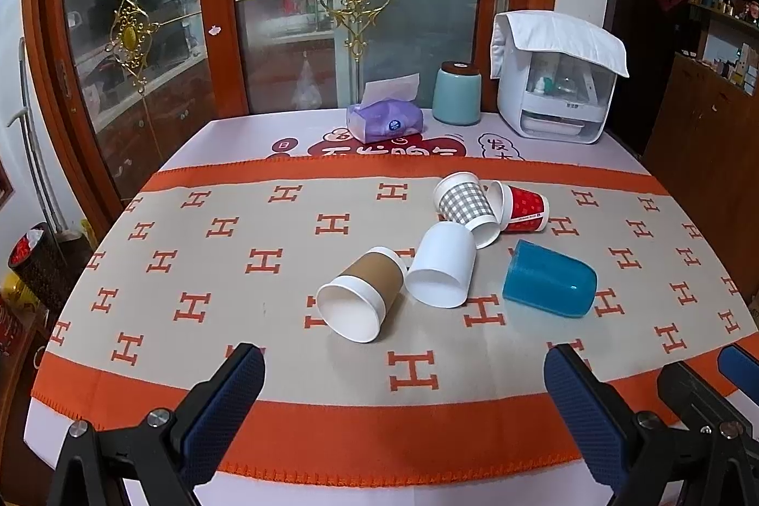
Would the brown sleeved paper cup seen at column 352, row 309 make it through a 13 centimeters-wide passage? Yes.
Determine whether the purple tissue pack seen at column 382, row 120 or the blue plastic cup seen at column 545, row 279 is closer to the camera. The blue plastic cup.
Give me the depth of the brown sleeved paper cup seen at column 352, row 309. Use centimetres. 33.7 centimeters.
Roughly how long would you say the brown sleeved paper cup seen at column 352, row 309 is? Use centimetres. 10.0 centimeters.
Range to the white appliance seen at column 558, row 66? Use centimetres. 59.3 centimeters.
